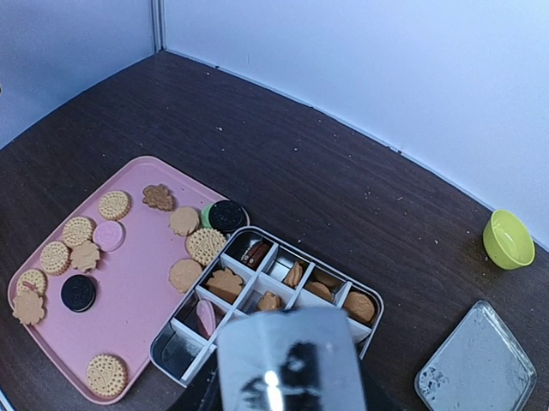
1. What is the distance between the camera and point [379, 355]? Give it in cm. No need to be exact. Return JSON.
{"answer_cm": 30}
2. Need to know the nearer one: point [367, 250] or point [283, 163]. Return JSON.
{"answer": "point [367, 250]"}
3. How much distance separates the camera from point [439, 13]? Give it in cm. No need to be exact. Return JSON.
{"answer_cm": 35}
4. Between point [250, 313] and point [90, 50], which is at greater depth? Return JSON.
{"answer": "point [90, 50]"}
5. Please tell me the depth of point [76, 377] as seen from the camera. Give it in cm. No need to be exact. Return JSON.
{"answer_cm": 23}
6. What is the distance between point [283, 163] and point [250, 313], measured point to point? Give it in cm. No need to be exact. Return JSON.
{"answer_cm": 26}
